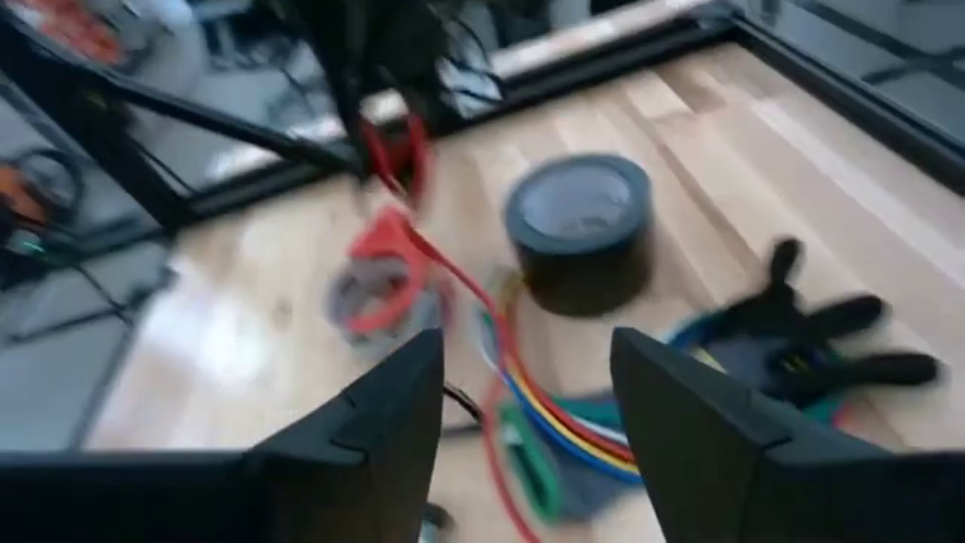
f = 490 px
Q: To get my fingers lined up with the grey tape at (579, 227), which way and how far do I move sideways?
A: 0.056 meters right
Q: What distance along the pointing axis separates the jaws from the grey tape at (579, 227)?
A: 0.220 meters
